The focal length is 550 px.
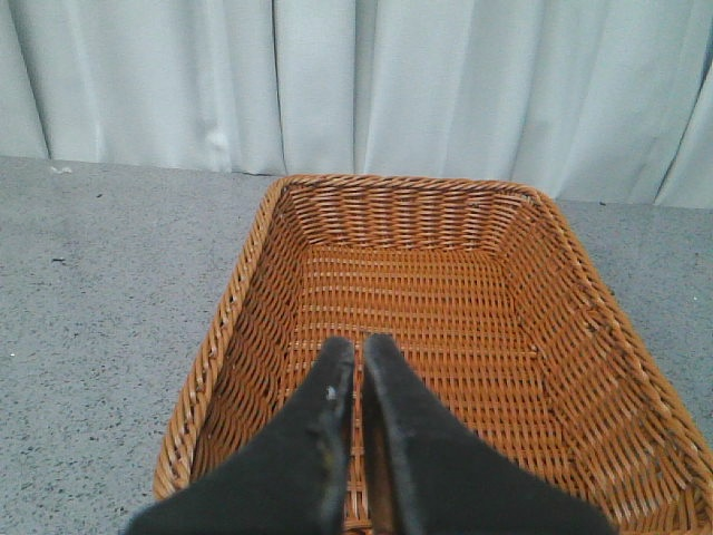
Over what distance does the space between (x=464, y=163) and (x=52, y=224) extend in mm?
432

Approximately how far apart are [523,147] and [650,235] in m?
0.162

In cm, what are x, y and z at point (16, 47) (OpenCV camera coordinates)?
(-36.8, -21.3, 59.7)

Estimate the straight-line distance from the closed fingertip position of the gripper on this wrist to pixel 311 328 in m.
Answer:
0.282

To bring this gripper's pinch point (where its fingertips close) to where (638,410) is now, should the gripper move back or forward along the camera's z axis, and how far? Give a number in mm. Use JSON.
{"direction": "forward", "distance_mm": 170}

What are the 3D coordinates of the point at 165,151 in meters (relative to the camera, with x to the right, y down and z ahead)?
(-0.225, -0.111, 0.649)

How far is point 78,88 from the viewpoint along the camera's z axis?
624 mm

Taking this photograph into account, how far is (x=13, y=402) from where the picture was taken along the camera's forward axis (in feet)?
1.128

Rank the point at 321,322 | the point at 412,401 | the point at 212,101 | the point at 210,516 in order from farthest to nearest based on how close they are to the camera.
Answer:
1. the point at 212,101
2. the point at 321,322
3. the point at 412,401
4. the point at 210,516

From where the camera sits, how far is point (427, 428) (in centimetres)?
7.4

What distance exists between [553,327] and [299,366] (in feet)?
0.572

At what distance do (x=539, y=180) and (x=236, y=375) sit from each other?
0.465m

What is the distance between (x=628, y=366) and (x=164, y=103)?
0.529 m

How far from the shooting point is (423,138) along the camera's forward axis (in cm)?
61.4

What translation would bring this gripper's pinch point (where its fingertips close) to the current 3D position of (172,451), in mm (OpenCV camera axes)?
(-79, 55, 121)

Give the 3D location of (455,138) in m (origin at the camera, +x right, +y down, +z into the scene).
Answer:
(0.109, -0.118, 0.611)

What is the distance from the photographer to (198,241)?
51.9 centimetres

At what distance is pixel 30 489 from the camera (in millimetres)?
293

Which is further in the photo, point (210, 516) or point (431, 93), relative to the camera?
point (431, 93)

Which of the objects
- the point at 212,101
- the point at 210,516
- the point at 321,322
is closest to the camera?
the point at 210,516

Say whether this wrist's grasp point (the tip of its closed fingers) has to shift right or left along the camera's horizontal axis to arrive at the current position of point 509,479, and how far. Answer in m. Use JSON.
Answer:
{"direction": "right", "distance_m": 0.017}

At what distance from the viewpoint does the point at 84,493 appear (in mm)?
293

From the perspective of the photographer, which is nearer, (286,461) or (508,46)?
(286,461)

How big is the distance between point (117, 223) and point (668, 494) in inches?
19.42

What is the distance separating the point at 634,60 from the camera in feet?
1.758

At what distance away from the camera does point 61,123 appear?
65.2cm

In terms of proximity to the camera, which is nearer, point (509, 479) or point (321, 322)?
point (509, 479)
